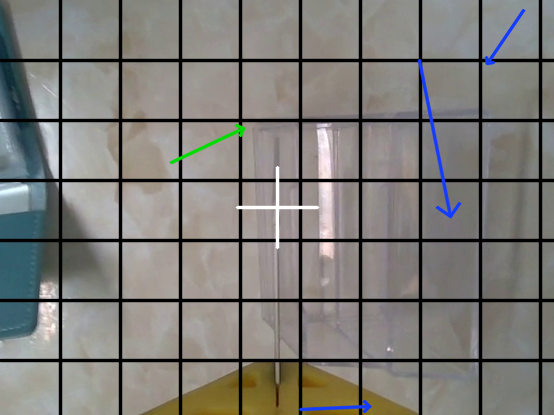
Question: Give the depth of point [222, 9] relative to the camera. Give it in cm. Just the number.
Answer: 19.6

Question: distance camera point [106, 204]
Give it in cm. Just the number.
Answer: 20.9

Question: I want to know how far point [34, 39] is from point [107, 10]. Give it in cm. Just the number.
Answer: 3.7

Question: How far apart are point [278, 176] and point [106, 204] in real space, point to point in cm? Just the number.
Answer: 8.7

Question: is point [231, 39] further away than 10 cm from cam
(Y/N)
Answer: Y

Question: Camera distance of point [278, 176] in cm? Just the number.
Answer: 20.6

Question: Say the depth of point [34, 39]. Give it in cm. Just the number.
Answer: 19.6

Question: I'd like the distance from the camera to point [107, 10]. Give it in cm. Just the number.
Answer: 19.5

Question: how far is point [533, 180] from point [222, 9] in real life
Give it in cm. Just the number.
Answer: 17.4

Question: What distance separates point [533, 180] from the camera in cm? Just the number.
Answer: 21.0

